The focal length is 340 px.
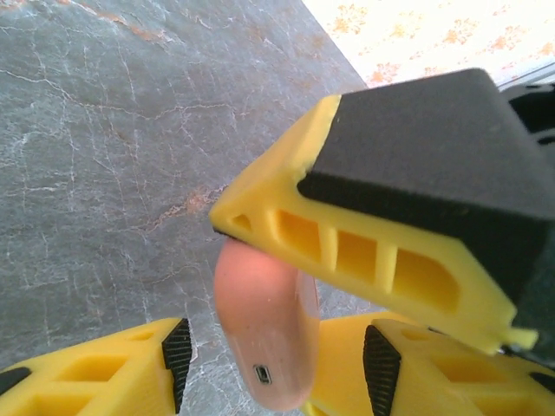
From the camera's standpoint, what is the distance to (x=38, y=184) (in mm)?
123

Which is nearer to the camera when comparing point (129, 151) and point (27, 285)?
point (27, 285)

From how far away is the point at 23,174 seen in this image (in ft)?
0.393

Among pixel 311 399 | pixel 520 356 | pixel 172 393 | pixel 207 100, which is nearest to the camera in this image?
pixel 520 356

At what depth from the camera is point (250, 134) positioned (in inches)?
9.76

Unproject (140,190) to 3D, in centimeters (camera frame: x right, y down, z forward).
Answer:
(-6.1, -0.9, 15.8)

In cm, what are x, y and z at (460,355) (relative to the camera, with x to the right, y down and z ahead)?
(3.7, 2.9, 6.6)

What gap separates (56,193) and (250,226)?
0.306ft

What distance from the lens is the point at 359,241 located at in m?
0.064

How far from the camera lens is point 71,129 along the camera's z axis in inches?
5.47

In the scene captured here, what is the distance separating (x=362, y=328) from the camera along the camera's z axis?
122 millimetres

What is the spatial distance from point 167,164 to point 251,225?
0.390 feet

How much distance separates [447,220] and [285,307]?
0.041 metres

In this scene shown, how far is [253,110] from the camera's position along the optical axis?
10.32 inches

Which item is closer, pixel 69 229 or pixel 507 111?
pixel 507 111

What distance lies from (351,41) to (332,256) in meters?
0.545

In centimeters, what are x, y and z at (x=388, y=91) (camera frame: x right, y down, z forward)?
(2.5, -2.6, 7.4)

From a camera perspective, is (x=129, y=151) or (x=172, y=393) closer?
(x=172, y=393)

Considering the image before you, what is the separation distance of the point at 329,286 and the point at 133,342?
0.715ft

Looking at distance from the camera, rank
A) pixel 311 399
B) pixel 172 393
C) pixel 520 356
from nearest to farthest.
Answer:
pixel 520 356
pixel 172 393
pixel 311 399

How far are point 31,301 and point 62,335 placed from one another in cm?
1.6

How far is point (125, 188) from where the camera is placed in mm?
151

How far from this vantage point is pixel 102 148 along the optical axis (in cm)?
14.8
